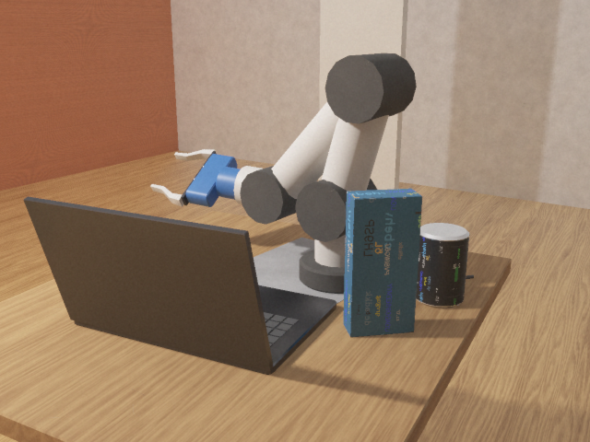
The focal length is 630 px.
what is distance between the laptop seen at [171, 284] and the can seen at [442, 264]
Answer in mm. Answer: Roughly 389 mm.
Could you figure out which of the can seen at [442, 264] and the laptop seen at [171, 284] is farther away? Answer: The can.
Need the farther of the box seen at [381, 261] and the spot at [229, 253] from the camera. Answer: The box seen at [381, 261].
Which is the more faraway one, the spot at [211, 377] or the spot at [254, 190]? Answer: The spot at [254, 190].
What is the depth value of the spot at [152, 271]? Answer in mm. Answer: Roughly 733 mm.
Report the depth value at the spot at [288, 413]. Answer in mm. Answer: Roughly 671 mm.
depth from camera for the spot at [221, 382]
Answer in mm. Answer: Roughly 729 mm.
